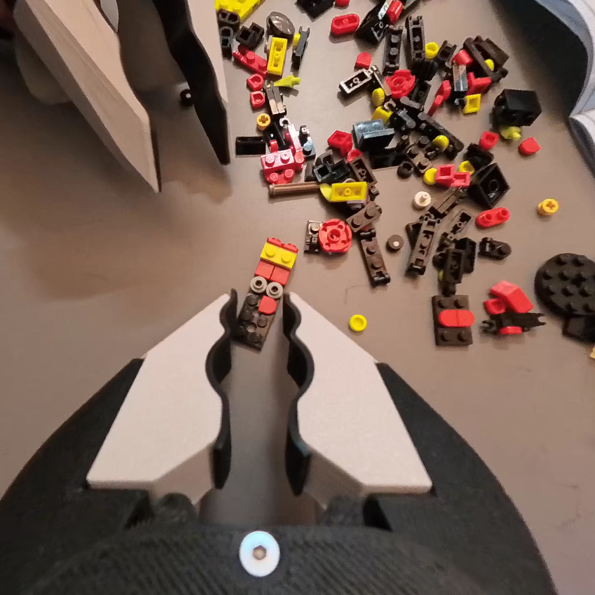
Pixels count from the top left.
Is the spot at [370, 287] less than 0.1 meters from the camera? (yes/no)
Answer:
No
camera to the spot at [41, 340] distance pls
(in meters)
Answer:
Around 0.146 meters
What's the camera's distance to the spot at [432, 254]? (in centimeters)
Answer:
Around 17.9 centimeters
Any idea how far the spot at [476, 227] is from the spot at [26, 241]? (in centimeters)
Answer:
Around 23.1 centimeters
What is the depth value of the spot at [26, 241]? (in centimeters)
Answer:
Around 15.7 centimeters
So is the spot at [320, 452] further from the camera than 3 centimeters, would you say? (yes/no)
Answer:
Yes
